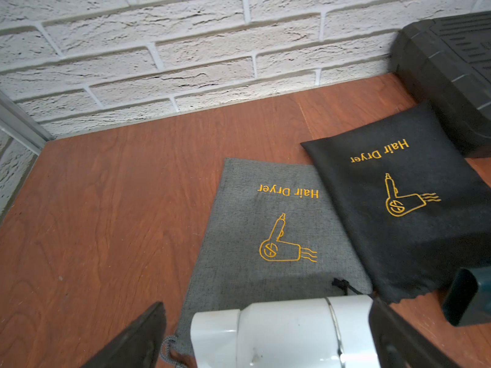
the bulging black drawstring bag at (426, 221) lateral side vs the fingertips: right
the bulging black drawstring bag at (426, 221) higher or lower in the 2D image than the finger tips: higher
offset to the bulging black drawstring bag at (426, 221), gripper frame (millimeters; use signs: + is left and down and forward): [-204, 67, 159]
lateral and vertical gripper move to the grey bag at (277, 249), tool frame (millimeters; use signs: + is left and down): [-10, 94]
